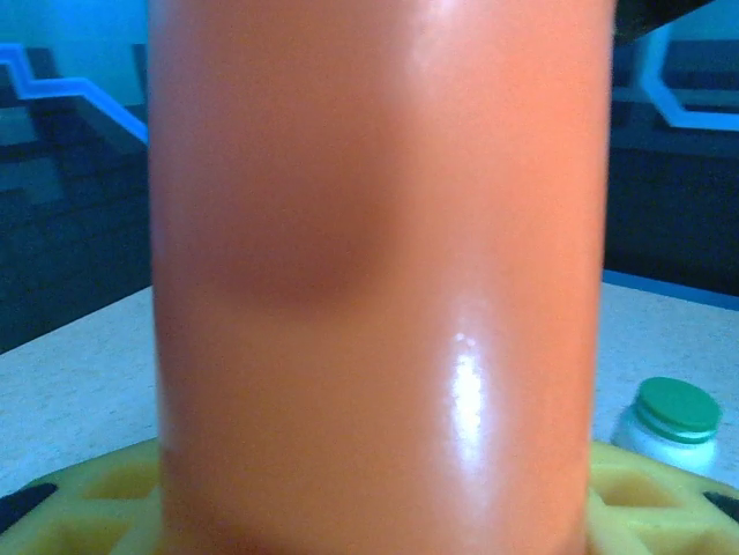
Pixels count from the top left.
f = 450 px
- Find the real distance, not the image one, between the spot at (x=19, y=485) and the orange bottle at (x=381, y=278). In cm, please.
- around 41.7 centimeters
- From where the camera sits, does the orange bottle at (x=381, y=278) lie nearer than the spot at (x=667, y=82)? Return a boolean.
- true
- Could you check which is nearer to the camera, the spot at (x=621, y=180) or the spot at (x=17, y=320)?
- the spot at (x=17, y=320)
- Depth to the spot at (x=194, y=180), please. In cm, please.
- around 4.6 centimeters
